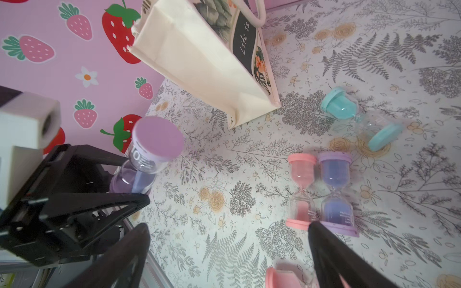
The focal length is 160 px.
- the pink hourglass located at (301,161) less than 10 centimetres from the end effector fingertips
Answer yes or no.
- No
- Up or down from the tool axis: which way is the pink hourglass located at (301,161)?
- You'd move down.
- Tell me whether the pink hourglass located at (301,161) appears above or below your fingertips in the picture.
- The pink hourglass located at (301,161) appears above the fingertips in the picture.
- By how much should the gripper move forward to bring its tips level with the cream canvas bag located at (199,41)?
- 0.212 metres or so.
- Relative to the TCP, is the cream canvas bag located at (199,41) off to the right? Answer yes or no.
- No
